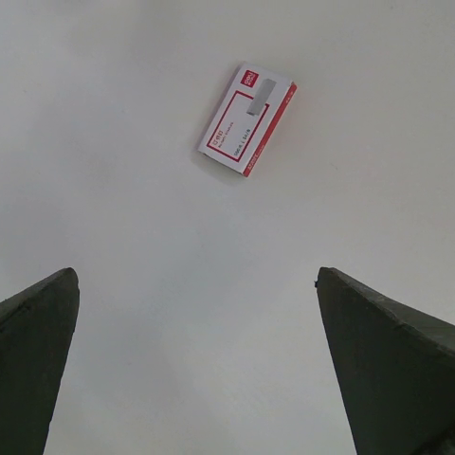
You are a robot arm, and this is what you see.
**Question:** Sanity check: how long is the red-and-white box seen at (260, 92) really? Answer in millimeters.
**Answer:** about 69 mm

